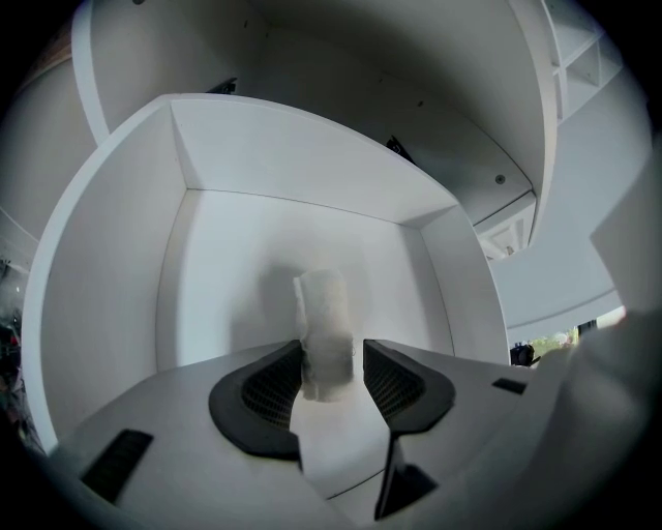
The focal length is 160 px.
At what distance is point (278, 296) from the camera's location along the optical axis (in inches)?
4.12

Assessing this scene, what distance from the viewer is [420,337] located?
0.489 feet

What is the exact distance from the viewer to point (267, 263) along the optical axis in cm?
10.8

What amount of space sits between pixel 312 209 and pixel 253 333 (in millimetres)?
112

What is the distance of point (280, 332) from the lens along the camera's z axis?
98 mm

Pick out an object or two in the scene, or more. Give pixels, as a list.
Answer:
- open white desk drawer (124,278)

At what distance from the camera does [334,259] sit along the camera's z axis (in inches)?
5.27

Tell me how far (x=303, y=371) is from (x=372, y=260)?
11.5cm

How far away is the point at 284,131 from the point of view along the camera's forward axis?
0.075 m

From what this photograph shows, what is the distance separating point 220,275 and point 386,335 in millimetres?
144

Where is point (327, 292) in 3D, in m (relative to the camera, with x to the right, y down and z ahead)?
(-0.002, 0.020, 0.103)

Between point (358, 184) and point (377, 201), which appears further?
point (377, 201)

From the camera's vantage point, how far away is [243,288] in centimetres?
9.6

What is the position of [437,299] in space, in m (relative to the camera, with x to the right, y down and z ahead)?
(0.141, 0.050, 0.181)

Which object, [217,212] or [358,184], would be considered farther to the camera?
[358,184]

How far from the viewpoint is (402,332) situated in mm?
141

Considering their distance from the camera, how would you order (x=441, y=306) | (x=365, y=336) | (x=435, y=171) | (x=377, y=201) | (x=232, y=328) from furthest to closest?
(x=435, y=171), (x=441, y=306), (x=377, y=201), (x=365, y=336), (x=232, y=328)

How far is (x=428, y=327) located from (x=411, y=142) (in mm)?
332
